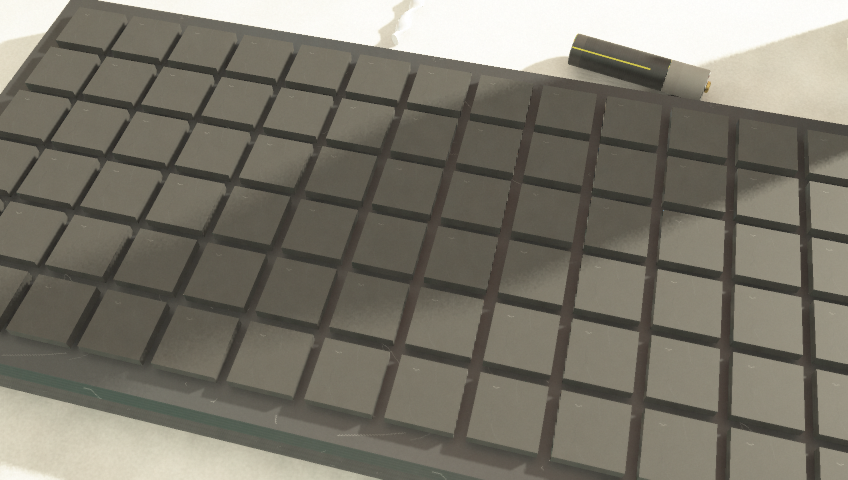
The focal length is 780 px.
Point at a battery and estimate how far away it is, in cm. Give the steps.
Pixel: (639, 67)
Edges: (571, 48), (709, 87)
Size in pixels = √((709 - 571)² + (87 - 48)²) = 143 px
Real size ≈ 4.5 cm
Distance from the camera = focal length × real size / size in pixels = 780 × 4.5 / 143 = 24.5 cm
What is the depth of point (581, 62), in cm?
25.4
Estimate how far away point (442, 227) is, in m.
0.204
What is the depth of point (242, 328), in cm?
19.1
